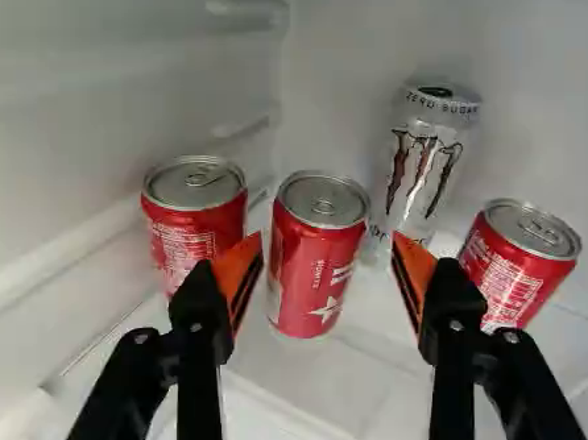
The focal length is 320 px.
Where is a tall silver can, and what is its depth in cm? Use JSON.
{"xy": [435, 112], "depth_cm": 20.0}
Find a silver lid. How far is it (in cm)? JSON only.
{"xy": [531, 228], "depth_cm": 18.5}
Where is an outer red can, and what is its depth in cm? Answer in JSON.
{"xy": [195, 195], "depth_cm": 16.8}
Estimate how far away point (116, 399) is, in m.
0.096
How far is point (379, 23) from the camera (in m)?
0.249
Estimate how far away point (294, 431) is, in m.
0.316
